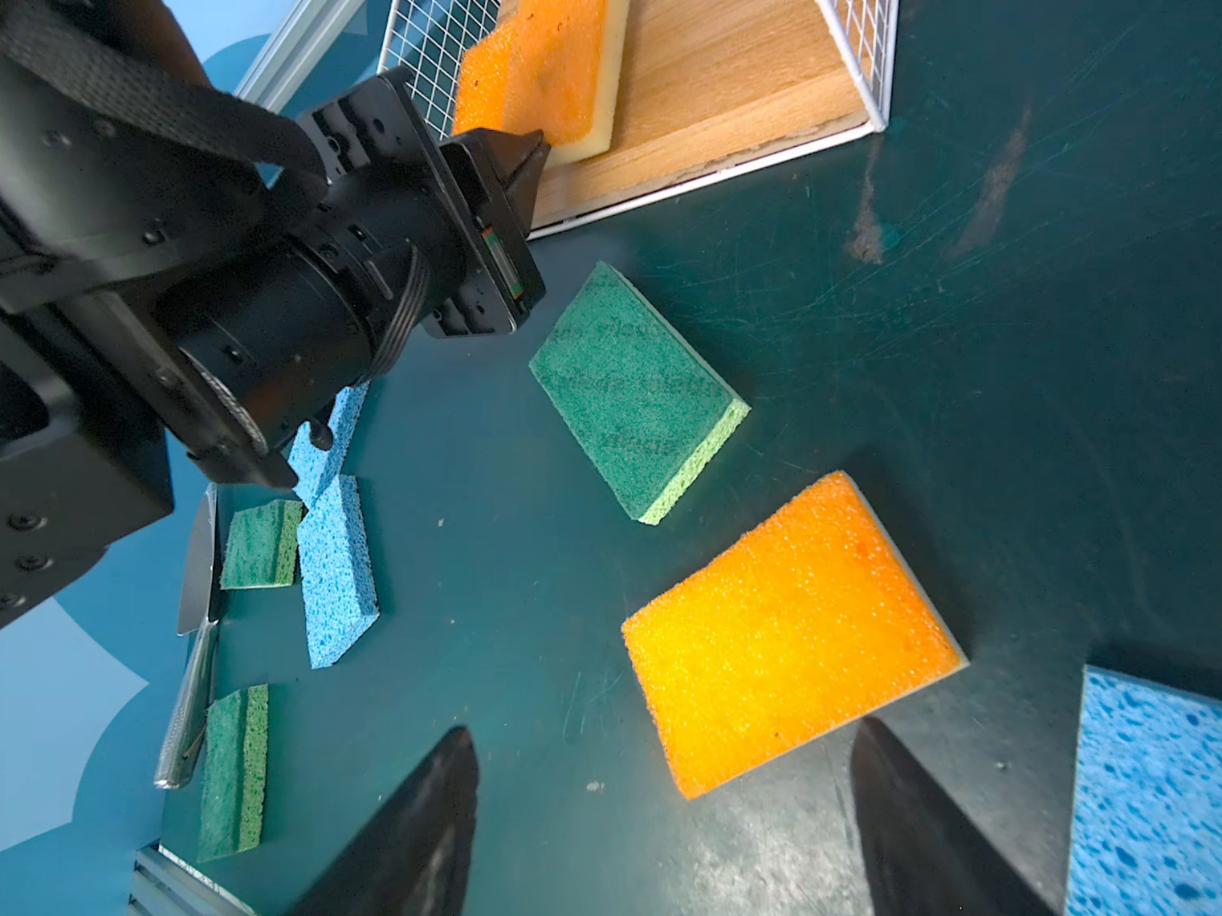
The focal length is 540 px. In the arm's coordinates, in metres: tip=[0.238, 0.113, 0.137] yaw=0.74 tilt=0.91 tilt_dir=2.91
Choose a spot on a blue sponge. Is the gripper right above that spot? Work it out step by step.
Blue sponge: pixel (335, 553)
Where the gripper would land: (847, 686)
Gap right in the image: about -0.389 m
Gap up in the image: about 0.057 m
Image right, in the arm's axes = (cos(yaw), sin(yaw)) = (cos(0.74), sin(0.74)) = (0.738, 0.674)
Image up, in the arm's axes = (-sin(yaw), cos(yaw)) = (-0.674, 0.738)
Move = gap right * image right + gap up * image up = -0.389 * (0.738, 0.674) + 0.057 * (-0.674, 0.738) = (-0.326, -0.220) m
Goal = tip + move = (0.238, 0.113) + (-0.326, -0.220) = (-0.088, -0.107) m
Length of the move = sqrt((-0.326)^2 + (-0.220)^2) = 0.393 m
Lined up (within 0.02 m)? 0.393 >= 0.02, so no
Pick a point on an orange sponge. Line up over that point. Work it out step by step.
Orange sponge: pixel (800, 633)
Where the gripper would land: (847, 686)
Gap right in the image: about -0.014 m
Gap up in the image: about 0.016 m
Image right, in the arm's axes = (cos(yaw), sin(yaw)) = (cos(0.74), sin(0.74)) = (0.738, 0.674)
Image up, in the arm's axes = (-sin(yaw), cos(yaw)) = (-0.674, 0.738)
Move = gap right * image right + gap up * image up = -0.014 * (0.738, 0.674) + 0.016 * (-0.674, 0.738) = (-0.021, 0.002) m
Goal = tip + move = (0.238, 0.113) + (-0.021, 0.002) = (0.217, 0.115) m
Length of the move = sqrt((-0.021)^2 + 0.002^2) = 0.021 m
Lined up already (within 0.02 m)? 0.021 >= 0.02, so no
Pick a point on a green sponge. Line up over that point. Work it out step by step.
Green sponge: pixel (650, 409)
Where the gripper would land: (847, 686)
Gap right in the image: about -0.080 m
Gap up in the image: about 0.107 m
Image right, in the arm's axes = (cos(yaw), sin(yaw)) = (cos(0.74), sin(0.74)) = (0.738, 0.674)
Image up, in the arm's axes = (-sin(yaw), cos(yaw)) = (-0.674, 0.738)
Move = gap right * image right + gap up * image up = -0.080 * (0.738, 0.674) + 0.107 * (-0.674, 0.738) = (-0.131, 0.025) m
Goal = tip + move = (0.238, 0.113) + (-0.131, 0.025) = (0.107, 0.138) m
Length of the move = sqrt((-0.131)^2 + 0.025^2) = 0.133 m
Lined up already (within 0.02 m)? 0.133 >= 0.02, so no
